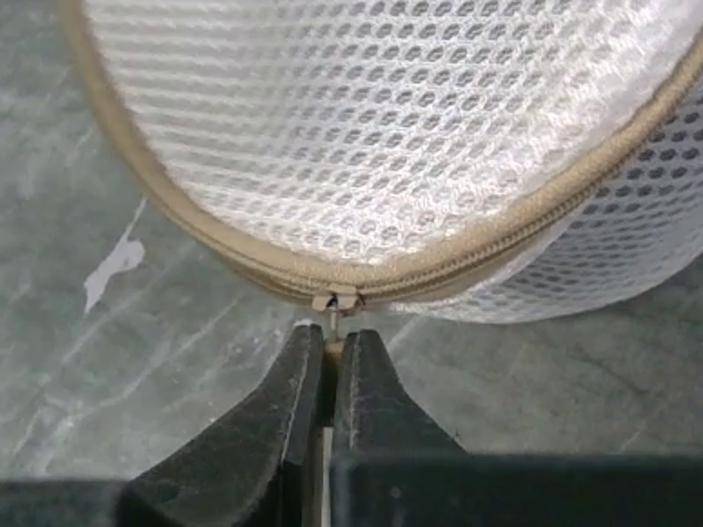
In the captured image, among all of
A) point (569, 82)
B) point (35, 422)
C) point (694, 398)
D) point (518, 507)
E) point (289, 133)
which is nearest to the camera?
point (518, 507)

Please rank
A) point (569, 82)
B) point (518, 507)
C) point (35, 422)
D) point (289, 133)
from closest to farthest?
point (518, 507) < point (569, 82) < point (289, 133) < point (35, 422)

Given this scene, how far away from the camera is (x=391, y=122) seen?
0.487 ft

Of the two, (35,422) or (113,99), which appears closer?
(113,99)

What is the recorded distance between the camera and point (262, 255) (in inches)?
6.07

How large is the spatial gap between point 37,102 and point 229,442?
28.9 centimetres

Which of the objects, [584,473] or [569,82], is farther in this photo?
[569,82]

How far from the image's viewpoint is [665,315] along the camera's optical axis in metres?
0.244

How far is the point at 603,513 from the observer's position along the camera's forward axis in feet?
0.106

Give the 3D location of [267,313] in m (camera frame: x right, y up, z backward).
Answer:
(-0.030, -0.018, -0.283)

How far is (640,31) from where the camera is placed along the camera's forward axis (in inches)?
5.01

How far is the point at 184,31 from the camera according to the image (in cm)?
16.5

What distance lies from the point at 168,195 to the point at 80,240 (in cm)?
16.4

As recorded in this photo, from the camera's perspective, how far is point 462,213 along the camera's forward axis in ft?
0.456

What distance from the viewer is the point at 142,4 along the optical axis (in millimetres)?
167

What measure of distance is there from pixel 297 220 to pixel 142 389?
16.1 cm

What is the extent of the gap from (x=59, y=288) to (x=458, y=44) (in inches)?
8.64

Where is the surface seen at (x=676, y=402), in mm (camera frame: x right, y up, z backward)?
(99, -42, -238)

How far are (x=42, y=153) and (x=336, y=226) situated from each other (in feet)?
0.731

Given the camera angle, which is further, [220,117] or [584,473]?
[220,117]

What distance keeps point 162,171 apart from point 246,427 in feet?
0.281

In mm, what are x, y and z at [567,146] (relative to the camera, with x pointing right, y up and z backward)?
(37, 20, -132)

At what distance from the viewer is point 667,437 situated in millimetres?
236
